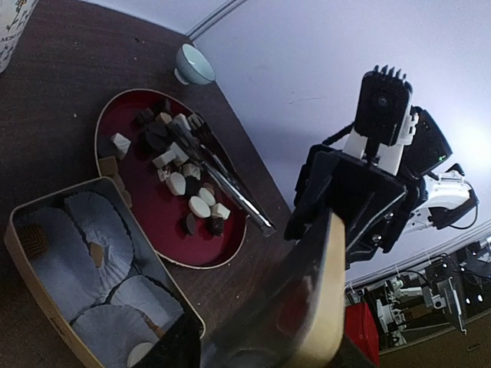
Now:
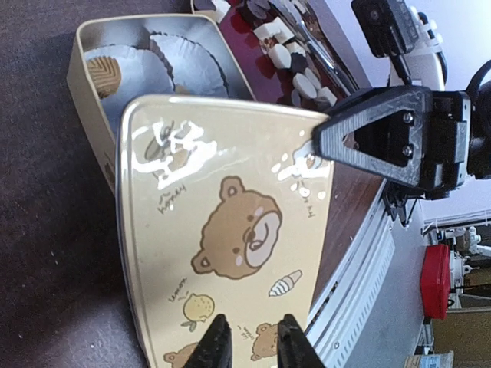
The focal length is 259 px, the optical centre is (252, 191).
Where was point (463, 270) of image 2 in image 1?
[393, 314]
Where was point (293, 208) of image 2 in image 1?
hidden
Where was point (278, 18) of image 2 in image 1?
[174, 143]
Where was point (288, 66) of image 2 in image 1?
[183, 192]
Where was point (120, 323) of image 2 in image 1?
out of view
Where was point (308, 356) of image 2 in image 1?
on the gripper
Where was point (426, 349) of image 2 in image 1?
out of view
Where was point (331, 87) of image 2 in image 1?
[225, 199]
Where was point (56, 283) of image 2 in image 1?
out of view
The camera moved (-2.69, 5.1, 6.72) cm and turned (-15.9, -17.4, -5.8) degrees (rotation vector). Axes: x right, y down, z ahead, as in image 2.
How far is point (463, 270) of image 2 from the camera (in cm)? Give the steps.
Match in image 1: (393, 314)
Lens distortion: too large to triangulate
Depth ≈ 97.8 cm
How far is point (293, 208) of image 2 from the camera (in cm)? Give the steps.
Match in image 1: hidden, so can't triangulate
Depth ≈ 13.6 cm
